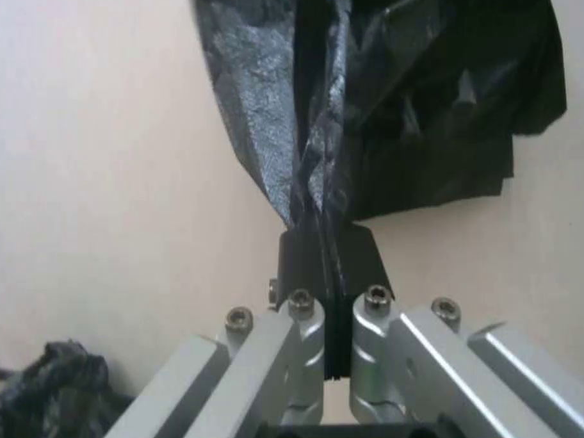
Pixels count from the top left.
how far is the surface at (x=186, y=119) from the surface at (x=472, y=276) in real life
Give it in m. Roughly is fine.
The direct distance between the surface at (x=472, y=276) and the surface at (x=186, y=119) works out to 0.48 m.

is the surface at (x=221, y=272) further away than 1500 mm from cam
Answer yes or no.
No

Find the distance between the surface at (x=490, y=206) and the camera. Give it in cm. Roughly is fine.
The surface at (x=490, y=206) lies at roughly 37 cm from the camera.

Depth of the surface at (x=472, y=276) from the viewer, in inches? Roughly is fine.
Measured from the camera, the surface at (x=472, y=276) is 16 in away.

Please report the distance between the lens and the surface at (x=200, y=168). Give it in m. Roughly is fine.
The estimated depth of the surface at (x=200, y=168) from the camera is 0.58 m.

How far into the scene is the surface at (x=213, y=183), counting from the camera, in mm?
Measured from the camera, the surface at (x=213, y=183) is 577 mm away.

